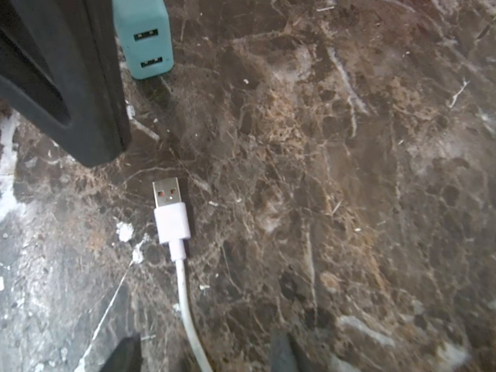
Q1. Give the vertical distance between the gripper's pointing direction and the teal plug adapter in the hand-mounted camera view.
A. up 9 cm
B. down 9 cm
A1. A.

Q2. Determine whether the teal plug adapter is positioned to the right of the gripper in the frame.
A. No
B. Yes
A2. A.

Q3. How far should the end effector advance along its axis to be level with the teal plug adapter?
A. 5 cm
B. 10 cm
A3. B.

